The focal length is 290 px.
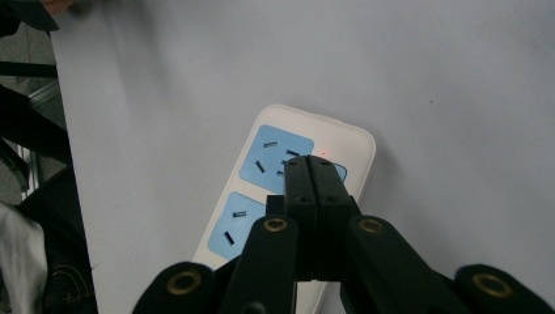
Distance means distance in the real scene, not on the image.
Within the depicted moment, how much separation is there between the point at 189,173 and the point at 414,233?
5.94 inches

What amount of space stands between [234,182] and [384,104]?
0.347ft

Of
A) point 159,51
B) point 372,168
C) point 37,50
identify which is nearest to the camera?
point 372,168

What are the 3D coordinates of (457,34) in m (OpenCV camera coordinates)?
(0.115, -0.078, 0.180)

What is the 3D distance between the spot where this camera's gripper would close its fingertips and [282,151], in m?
0.048

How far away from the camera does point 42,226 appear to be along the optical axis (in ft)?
1.082

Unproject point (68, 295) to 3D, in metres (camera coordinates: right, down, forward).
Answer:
(-0.213, 0.141, 0.288)

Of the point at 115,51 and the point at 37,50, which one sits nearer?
the point at 115,51

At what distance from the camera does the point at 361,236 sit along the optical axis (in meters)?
0.064

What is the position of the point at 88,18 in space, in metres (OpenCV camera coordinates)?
(-0.193, -0.141, 0.288)

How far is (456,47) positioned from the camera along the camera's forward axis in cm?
17.8

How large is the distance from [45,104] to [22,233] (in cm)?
123.5

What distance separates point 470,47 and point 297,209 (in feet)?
0.575

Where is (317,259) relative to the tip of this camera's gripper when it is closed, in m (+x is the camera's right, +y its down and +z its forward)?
(0.002, 0.020, -0.039)

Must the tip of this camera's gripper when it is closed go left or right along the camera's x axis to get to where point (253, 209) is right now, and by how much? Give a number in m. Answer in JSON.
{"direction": "left", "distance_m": 0.022}

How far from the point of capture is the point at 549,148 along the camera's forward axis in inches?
5.91

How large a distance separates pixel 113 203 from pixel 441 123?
0.235 meters

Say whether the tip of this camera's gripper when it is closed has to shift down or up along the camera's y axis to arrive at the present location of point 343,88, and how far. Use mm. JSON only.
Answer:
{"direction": "up", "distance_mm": 53}

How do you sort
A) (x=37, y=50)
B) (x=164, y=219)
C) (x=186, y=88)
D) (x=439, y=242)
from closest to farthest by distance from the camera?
1. (x=439, y=242)
2. (x=164, y=219)
3. (x=186, y=88)
4. (x=37, y=50)

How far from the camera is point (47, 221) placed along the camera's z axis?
0.343 m

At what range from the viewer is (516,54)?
16.7 cm

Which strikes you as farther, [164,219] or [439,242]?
[164,219]

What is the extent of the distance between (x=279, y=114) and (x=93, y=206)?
16.6 cm

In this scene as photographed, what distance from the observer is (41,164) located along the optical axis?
119.1 cm

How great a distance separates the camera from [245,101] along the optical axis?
20.9 cm

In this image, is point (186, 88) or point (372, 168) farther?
point (186, 88)

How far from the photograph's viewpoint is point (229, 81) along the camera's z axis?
21.8cm
